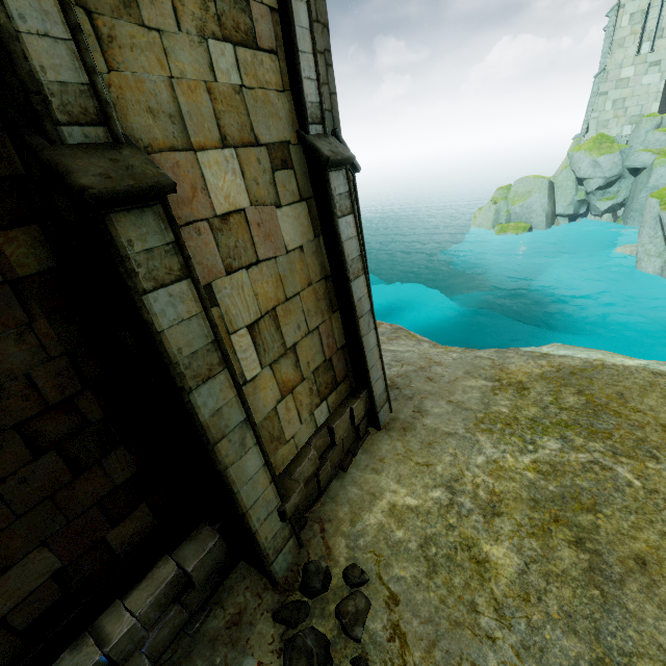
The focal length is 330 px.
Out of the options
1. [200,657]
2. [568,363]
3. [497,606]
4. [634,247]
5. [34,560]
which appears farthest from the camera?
[634,247]

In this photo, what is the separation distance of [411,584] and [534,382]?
20.9 ft

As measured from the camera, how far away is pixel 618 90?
3397 centimetres

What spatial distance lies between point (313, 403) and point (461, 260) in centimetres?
4029

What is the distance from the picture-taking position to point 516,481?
629 cm

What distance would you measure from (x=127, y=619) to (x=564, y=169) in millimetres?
49980

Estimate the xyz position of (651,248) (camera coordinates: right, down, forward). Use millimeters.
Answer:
(22658, -6025, 23656)

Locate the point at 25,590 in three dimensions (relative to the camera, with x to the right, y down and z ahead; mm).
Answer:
(-3474, 2909, 3762)

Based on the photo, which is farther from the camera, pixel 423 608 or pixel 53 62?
pixel 423 608

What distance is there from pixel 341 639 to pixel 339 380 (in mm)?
4034

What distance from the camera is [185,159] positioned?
3953 millimetres

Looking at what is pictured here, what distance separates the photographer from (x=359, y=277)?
6.68 metres

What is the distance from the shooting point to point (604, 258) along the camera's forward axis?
28766 mm

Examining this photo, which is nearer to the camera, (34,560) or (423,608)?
(34,560)

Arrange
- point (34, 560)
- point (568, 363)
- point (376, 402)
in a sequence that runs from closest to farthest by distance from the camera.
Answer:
1. point (34, 560)
2. point (376, 402)
3. point (568, 363)

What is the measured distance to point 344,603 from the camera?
189 inches

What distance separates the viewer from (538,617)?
4574mm

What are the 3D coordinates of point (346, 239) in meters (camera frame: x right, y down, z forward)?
(0.24, -1.74, 6.21)

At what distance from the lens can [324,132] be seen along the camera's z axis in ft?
19.2

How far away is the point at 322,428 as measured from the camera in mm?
6477

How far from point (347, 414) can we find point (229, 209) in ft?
14.6

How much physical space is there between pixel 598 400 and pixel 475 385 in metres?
2.73

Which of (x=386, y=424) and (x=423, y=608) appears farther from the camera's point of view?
(x=386, y=424)
